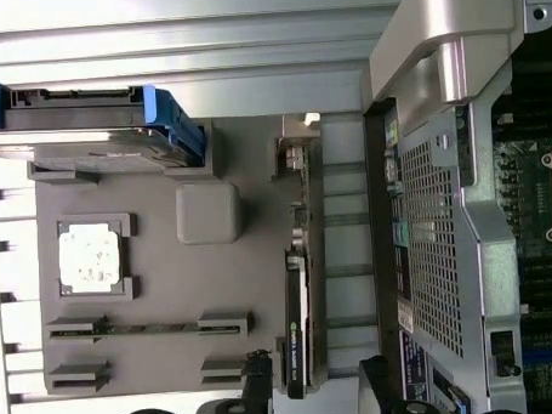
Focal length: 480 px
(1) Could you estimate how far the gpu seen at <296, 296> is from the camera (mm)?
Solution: 287 millimetres
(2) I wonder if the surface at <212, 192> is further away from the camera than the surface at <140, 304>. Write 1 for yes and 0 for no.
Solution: 0
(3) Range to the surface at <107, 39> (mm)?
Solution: 379 millimetres
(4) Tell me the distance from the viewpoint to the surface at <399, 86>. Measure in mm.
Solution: 310 millimetres
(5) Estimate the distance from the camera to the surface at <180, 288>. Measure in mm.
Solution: 365 millimetres
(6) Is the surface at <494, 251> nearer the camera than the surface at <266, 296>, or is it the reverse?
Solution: The surface at <494, 251>
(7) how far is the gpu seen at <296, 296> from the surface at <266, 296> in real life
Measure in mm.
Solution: 80 millimetres
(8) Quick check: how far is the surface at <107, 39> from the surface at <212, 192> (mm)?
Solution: 222 millimetres
